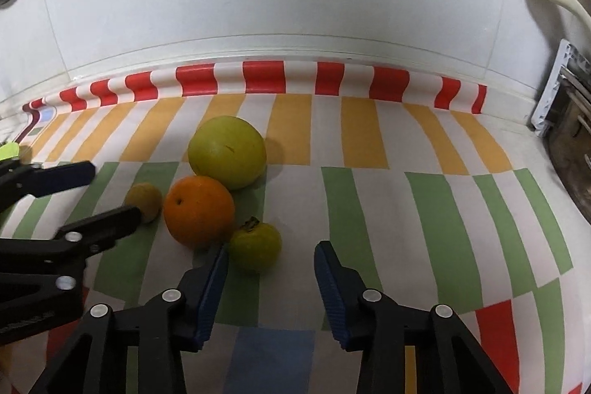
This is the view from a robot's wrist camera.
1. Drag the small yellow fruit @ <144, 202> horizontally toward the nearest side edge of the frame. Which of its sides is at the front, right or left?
left
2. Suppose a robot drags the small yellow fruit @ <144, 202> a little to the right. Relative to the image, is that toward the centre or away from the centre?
toward the centre
